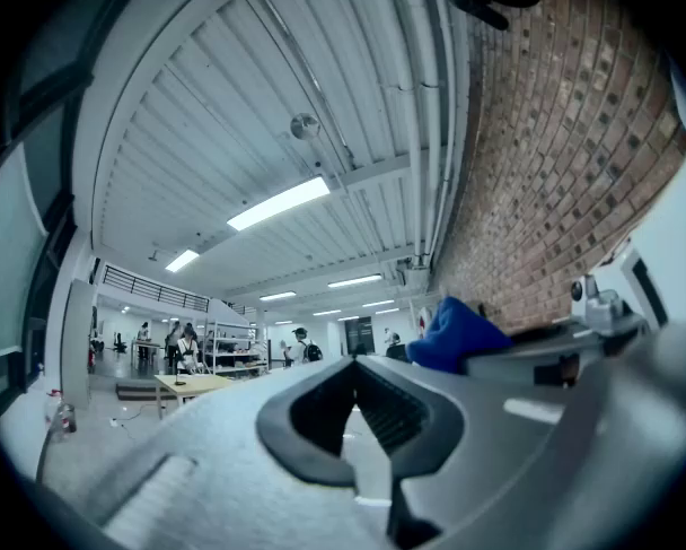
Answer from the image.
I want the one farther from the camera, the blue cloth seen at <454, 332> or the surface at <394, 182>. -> surface at <394, 182>
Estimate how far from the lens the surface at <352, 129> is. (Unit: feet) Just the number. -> 3.7
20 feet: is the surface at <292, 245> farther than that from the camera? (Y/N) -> N.
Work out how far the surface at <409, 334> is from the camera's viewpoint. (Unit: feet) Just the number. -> 16.0
